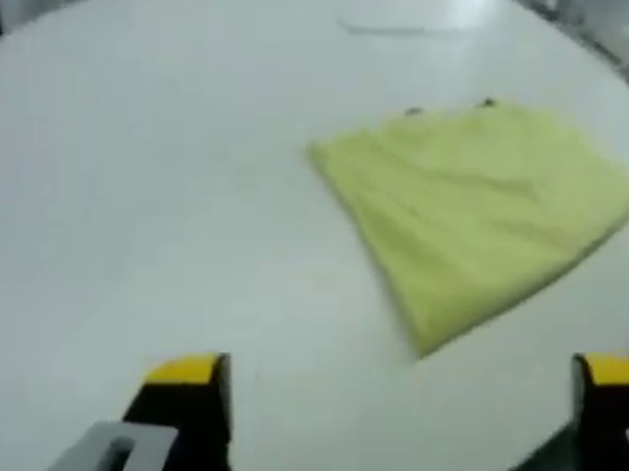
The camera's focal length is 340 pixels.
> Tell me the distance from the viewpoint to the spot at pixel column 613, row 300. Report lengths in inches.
Estimated at 9.0 inches.
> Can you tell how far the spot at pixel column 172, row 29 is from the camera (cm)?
Estimated at 47.3 centimetres.
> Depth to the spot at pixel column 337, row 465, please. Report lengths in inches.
Approximately 6.9 inches.
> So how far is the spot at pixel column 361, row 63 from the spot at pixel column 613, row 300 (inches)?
Somewhere around 16.6 inches.
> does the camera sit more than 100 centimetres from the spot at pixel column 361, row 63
No.
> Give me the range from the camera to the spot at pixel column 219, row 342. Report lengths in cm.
Roughly 21.7 centimetres from the viewpoint.
